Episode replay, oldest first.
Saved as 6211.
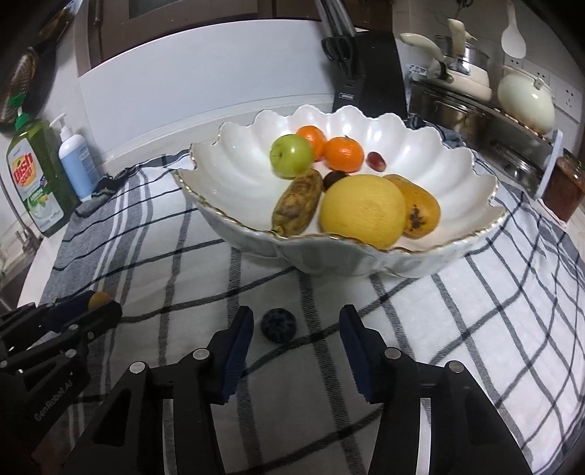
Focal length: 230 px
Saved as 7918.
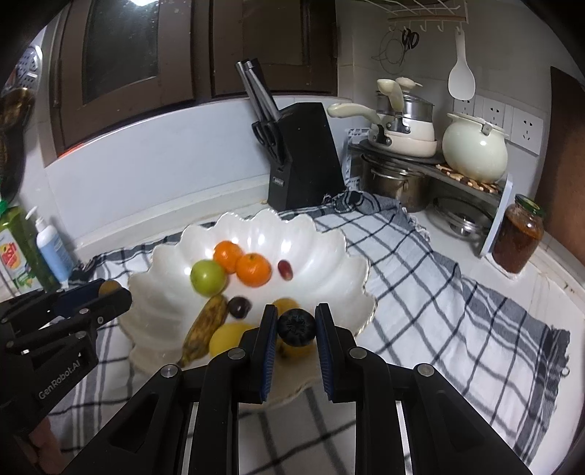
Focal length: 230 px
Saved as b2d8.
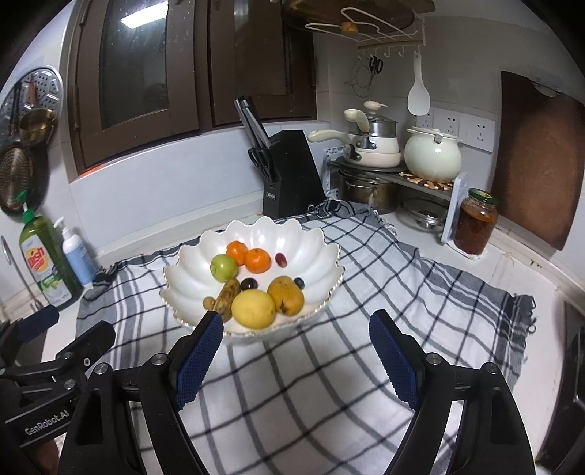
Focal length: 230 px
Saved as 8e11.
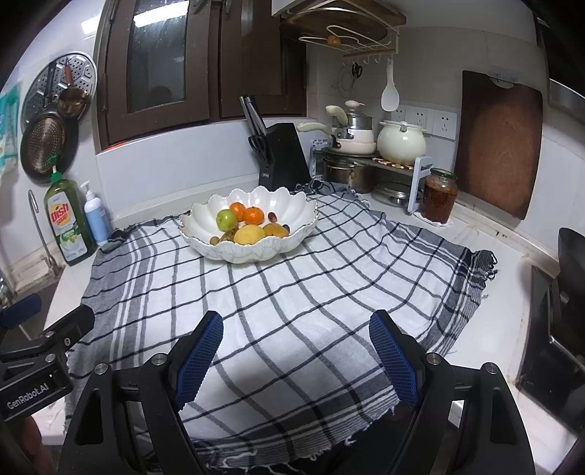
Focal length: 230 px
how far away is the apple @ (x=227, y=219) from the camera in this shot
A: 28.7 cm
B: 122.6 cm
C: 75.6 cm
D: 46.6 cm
D
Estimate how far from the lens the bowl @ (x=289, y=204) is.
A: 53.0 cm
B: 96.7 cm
A
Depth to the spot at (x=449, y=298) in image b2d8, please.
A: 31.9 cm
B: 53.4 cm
A
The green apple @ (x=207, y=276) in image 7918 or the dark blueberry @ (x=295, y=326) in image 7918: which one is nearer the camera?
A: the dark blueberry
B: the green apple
A
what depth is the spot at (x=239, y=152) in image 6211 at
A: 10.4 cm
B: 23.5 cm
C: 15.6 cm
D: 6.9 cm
B
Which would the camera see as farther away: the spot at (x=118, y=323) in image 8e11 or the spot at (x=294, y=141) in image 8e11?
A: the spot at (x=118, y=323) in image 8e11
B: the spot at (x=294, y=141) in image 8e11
B
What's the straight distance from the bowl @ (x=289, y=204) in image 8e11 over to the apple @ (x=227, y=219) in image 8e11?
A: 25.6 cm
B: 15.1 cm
B
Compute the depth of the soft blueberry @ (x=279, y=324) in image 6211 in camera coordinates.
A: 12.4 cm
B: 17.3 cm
A
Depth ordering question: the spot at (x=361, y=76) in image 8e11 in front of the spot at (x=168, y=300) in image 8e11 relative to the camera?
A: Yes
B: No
B
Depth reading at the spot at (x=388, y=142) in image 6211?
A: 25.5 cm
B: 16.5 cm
A
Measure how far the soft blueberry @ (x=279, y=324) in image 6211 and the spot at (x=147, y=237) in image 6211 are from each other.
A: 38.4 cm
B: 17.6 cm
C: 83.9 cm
B
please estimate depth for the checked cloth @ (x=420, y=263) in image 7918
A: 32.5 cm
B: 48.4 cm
A
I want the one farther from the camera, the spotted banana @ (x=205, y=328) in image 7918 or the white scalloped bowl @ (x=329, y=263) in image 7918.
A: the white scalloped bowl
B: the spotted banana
A
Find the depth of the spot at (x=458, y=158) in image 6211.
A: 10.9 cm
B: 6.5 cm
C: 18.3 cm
C
